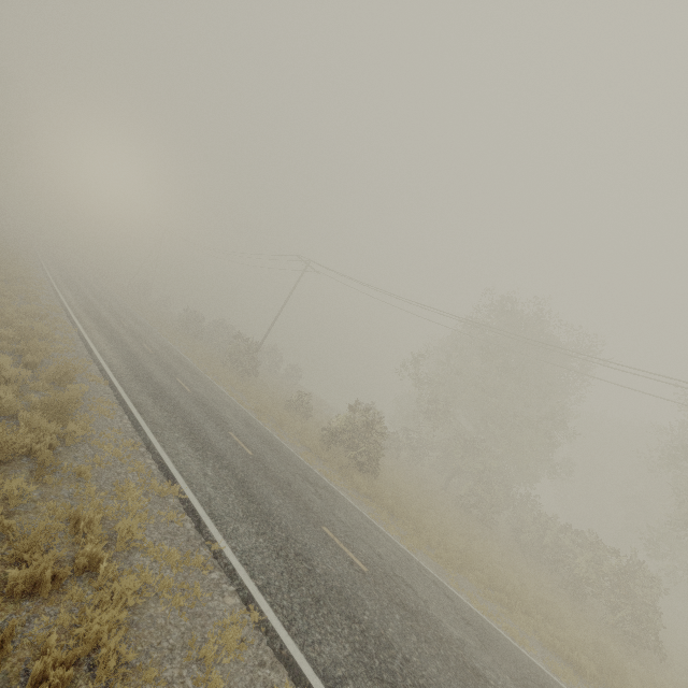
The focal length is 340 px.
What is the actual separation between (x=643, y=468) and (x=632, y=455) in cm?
823

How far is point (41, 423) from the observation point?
24.7 ft

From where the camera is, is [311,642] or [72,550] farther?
[311,642]

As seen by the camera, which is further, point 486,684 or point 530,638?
point 530,638

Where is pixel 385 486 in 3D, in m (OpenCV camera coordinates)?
(2.23, 7.66, 18.50)

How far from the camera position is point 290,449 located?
54.1ft

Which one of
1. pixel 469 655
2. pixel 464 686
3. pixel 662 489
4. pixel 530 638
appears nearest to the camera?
pixel 464 686

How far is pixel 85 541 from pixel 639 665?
18425mm

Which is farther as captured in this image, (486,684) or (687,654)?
(687,654)

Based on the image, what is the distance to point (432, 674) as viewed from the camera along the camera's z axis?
21.8 feet

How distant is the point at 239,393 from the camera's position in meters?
23.5

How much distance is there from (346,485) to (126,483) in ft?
34.6

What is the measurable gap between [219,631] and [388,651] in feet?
11.1

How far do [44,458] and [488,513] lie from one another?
2227 centimetres

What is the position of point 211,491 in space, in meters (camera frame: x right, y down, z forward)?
(-3.50, 3.89, 9.06)

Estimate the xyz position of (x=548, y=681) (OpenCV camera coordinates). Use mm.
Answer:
(5149, 8473, 8648)

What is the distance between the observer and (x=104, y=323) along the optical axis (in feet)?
71.9

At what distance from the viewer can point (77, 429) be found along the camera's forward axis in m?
8.84

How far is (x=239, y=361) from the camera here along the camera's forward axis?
31859 millimetres

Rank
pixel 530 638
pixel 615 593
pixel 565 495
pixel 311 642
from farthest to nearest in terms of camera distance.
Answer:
1. pixel 565 495
2. pixel 615 593
3. pixel 530 638
4. pixel 311 642

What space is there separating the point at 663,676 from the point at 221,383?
25.3 m

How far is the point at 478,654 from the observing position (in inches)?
318
